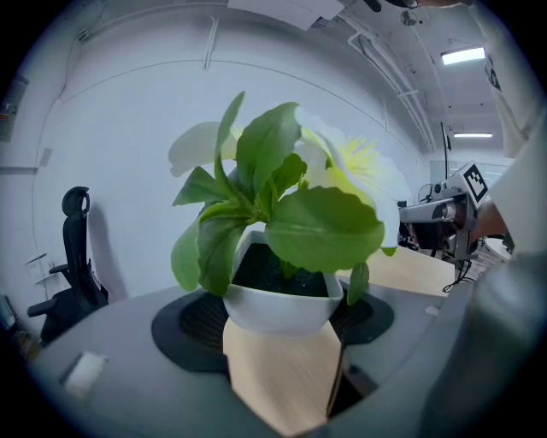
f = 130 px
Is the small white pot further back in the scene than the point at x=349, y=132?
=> no
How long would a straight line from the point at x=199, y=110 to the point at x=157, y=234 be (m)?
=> approximately 0.875 meters
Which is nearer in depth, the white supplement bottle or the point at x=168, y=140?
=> I can't spot any white supplement bottle.
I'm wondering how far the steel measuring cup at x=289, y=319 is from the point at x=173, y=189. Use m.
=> The camera can't see the steel measuring cup from here.
